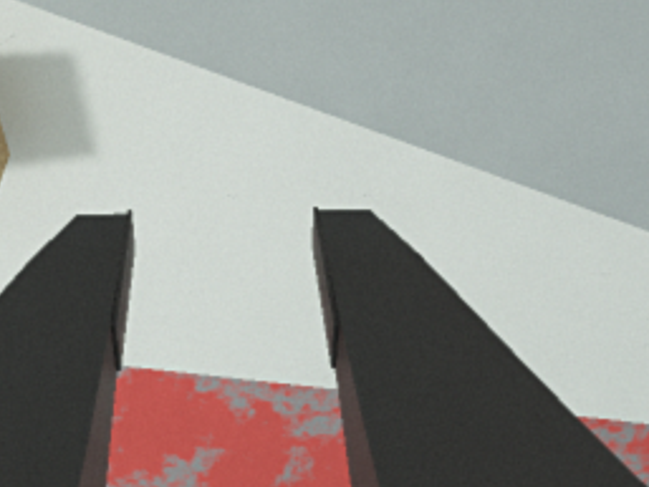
Q1. If you stretched a string from the spot at pixel column 316, row 404 straight to the spot at pixel column 435, row 64, how long would it be?
A1. approximately 1.180 m

Q2. What's the 3D distance the spot at pixel column 152, row 432 to the spot at pixel column 157, row 364?
A2. approximately 1.068 m

Q3. Can you see whether the spot at pixel column 152, row 432 or the spot at pixel column 486, row 8 is farther from the camera?
A3. the spot at pixel column 152, row 432

Q4. Looking at this photo, what's the depth of the spot at pixel column 316, row 404?
A4. approximately 1.581 m

Q5. how far is it the spot at pixel column 554, row 8 to the spot at pixel column 286, row 397
A5. approximately 1.186 m

Q6. Pick the nearer of the spot at pixel column 435, row 64 and the spot at pixel column 157, row 364.
A6. the spot at pixel column 435, row 64

